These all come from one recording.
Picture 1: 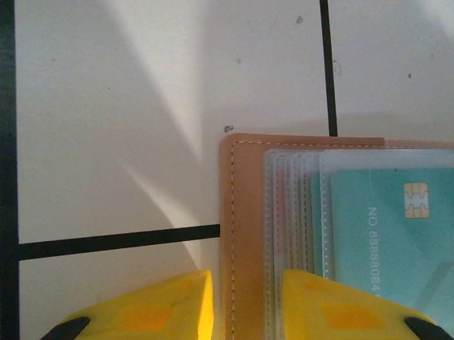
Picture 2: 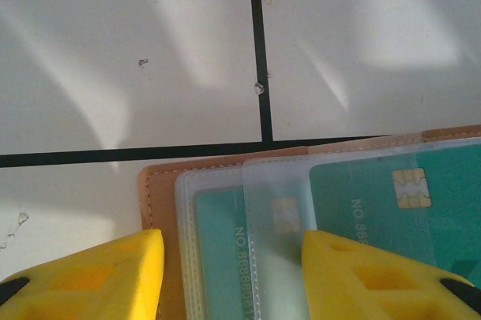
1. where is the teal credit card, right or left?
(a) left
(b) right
b
